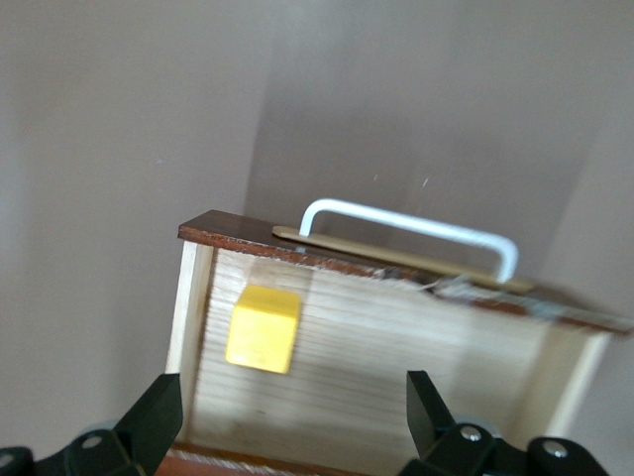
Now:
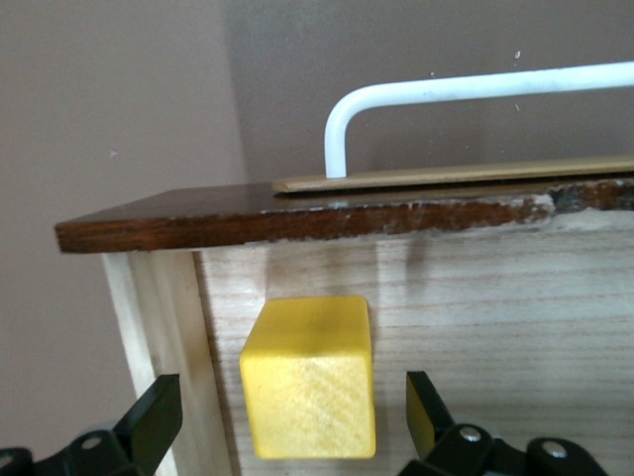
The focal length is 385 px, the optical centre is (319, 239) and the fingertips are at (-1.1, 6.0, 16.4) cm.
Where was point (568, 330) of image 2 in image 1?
[400, 340]
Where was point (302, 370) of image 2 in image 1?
[264, 321]
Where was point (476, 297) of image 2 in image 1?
[357, 311]
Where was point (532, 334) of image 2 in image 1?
[382, 337]
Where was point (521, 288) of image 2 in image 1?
[381, 312]
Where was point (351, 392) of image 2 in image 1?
[283, 337]
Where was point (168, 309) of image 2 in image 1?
[199, 275]
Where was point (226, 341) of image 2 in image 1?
[215, 301]
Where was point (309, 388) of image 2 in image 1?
[263, 330]
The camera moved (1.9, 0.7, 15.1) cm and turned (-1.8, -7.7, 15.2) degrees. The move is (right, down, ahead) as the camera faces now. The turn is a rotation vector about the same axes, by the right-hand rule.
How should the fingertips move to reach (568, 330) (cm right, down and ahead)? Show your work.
Match in image 1: (400, 340)
Lens distortion: small
Corrected for the turn = (400, 340) rotated by (1.8, 7.7, -15.2) degrees = (478, 299)
Disparity in x = 478 - 568 = -90 px
Pixels from centre = 478 - 319 = 159 px
Depth = (focal length × move right - pixels from centre × move ahead) / disparity = (385 × 1.9 - 159 × 15.1) / (-90) = (731.5 - 2400.9) / (-90) = -1669.4 / (-90) = 18.5 cm
Right of the camera ≈ 12.1 cm
Down from the camera ≈ 4.5 cm
Offset = (right, down, depth) - fingertips = (12.1, 4.5, 18.5) - (-1.1, 6.0, 16.4) = (13.2, -1.5, 2.1) cm
Is that point where the fingertips would close? no
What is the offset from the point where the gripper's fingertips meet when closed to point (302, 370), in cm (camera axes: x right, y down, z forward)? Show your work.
Match in image 1: (264, 321)
Lens distortion: small
Corrected for the turn = (264, 321) rotated by (1.8, 7.7, -15.2) degrees = (337, 313)
Disparity in y = 313 - 370 = -57 px
Pixels from centre = 313 - 239 = 74 px
Depth = (focal length × move down - pixels from centre × move ahead) / disparity = (385 × 0.7 - 74 × 15.1) / (-57) = (269.5 - 1117.4) / (-57) = -847.9 / (-57) = 14.9 cm
Right of the camera = (x - centre x) × depth / focal length = (302 - 319) × 14.9 / 385 = -0.7 cm
Down from the camera = (y - centre y) × depth / focal length = (370 - 239) × 14.9 / 385 = 5.1 cm
Offset = (right, down, depth) - fingertips = (-0.7, 5.1, 14.9) - (-1.1, 6.0, 16.4) = (0.4, -0.9, -1.5) cm
Is that point where the fingertips would close? maybe
